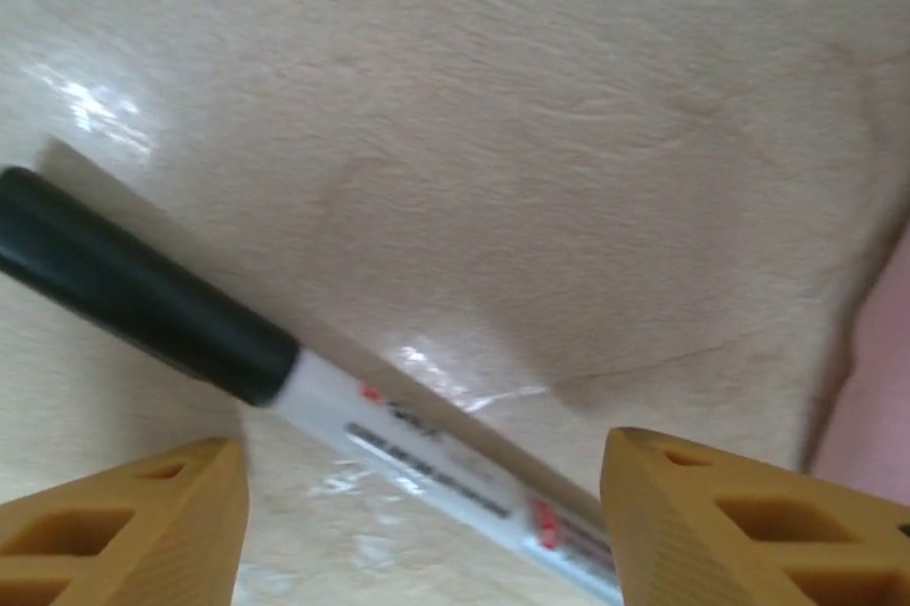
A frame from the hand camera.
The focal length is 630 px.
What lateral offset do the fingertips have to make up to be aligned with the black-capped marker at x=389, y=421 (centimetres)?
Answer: left 0.4
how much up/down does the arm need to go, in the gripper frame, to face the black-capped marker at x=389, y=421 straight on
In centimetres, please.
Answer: up 0.8
